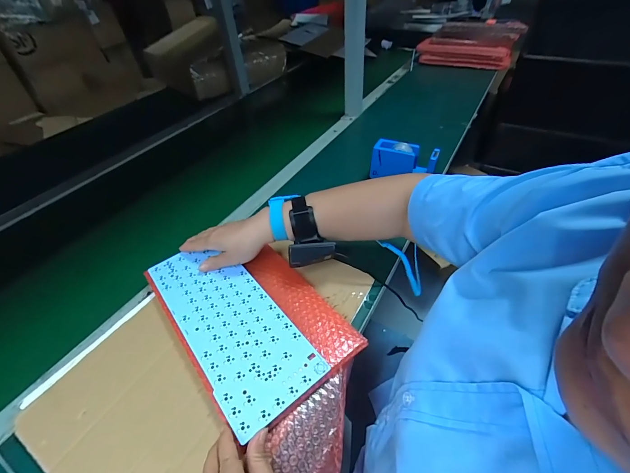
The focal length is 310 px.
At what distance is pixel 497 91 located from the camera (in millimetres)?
1870

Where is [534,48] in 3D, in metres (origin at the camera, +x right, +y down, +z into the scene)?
(0.873, -0.747, 1.241)

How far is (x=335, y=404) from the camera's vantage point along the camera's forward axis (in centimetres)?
37.1

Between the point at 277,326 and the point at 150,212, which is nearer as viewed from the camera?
the point at 277,326

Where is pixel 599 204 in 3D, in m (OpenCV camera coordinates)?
(0.206, -0.023, 0.225)

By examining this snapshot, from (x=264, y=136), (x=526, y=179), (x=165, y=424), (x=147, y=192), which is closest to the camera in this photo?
(x=526, y=179)

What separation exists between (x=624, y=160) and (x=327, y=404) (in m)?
0.364

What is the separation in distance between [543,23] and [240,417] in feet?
5.298

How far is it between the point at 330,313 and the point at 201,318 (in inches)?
7.00

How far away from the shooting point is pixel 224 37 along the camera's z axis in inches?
39.66

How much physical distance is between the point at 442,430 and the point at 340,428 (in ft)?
0.537

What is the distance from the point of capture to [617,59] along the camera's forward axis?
115.0 centimetres

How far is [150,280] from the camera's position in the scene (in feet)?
1.596

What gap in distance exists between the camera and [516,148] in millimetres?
1520

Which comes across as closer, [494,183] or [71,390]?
[494,183]

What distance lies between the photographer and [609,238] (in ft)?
0.715

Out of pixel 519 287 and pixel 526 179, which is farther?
pixel 526 179

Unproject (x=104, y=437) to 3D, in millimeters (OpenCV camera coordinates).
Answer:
(-240, 230, 356)

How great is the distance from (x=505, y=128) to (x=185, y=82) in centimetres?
143.1

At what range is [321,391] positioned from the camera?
1.234 ft

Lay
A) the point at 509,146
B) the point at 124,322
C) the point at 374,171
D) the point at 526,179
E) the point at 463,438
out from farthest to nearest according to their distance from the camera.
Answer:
the point at 509,146, the point at 374,171, the point at 124,322, the point at 526,179, the point at 463,438

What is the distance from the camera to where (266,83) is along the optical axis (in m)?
1.166

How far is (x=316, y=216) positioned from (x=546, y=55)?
1.379 m
